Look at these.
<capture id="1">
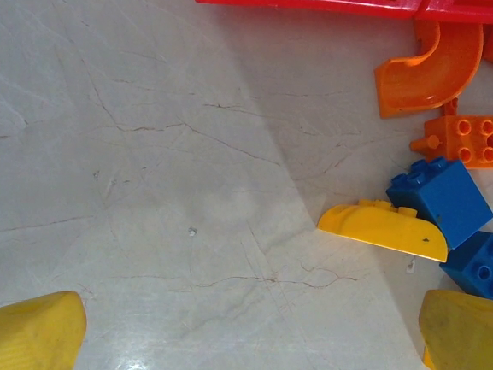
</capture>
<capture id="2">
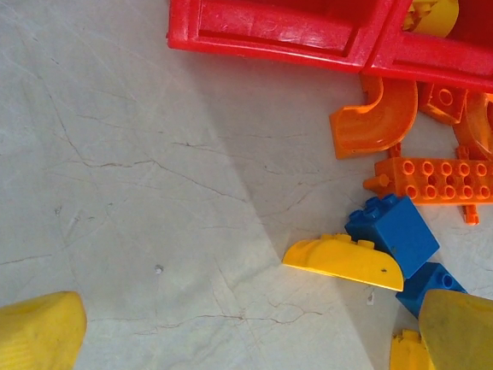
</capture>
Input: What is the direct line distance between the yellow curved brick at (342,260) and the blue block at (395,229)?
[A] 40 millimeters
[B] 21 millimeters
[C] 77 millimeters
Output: A
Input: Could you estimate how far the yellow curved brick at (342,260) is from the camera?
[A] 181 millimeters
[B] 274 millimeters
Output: A
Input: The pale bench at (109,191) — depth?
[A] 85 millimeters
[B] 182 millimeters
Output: B
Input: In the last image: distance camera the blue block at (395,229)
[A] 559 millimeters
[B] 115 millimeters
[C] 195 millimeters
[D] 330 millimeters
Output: C
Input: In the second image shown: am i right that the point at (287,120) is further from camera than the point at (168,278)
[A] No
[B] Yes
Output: B
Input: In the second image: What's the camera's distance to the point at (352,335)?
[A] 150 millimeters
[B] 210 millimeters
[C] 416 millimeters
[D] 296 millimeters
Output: B
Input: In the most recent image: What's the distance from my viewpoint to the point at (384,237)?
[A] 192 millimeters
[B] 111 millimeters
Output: A
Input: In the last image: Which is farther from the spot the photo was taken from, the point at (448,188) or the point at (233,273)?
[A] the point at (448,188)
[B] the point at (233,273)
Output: A
